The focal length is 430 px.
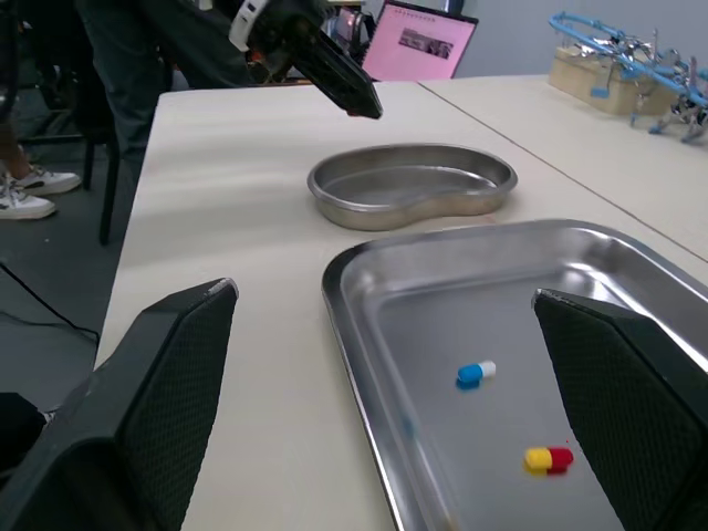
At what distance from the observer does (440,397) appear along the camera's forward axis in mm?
205

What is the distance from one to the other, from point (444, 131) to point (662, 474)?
1.636 ft

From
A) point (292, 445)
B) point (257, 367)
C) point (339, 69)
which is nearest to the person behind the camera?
point (292, 445)

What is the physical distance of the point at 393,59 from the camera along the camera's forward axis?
1.115 metres

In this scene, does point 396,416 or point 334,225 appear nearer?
point 396,416

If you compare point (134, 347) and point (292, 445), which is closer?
point (134, 347)

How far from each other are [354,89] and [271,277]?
5.81 inches

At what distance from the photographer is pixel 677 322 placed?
0.242m

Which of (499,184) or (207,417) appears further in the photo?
(499,184)

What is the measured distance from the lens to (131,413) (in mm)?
56

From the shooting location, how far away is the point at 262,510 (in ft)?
0.533

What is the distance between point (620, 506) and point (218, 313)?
0.080 meters

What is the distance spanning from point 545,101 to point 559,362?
64.6 cm

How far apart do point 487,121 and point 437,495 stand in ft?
1.623

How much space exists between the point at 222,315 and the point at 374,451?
0.309 ft

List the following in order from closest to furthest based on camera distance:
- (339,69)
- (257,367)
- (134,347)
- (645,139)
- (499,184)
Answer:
(134,347) → (257,367) → (339,69) → (499,184) → (645,139)

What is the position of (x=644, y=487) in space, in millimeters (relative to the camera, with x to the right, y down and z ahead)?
(45, 34, 66)

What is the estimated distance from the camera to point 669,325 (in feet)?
0.802

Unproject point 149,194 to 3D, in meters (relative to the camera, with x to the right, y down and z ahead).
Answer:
(-0.178, -0.065, 0.376)

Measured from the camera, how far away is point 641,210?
0.365 metres

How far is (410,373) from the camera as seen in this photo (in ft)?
0.711

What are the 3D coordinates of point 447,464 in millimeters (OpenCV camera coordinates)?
(39, 81, 178)

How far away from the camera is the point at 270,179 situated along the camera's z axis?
0.399 m
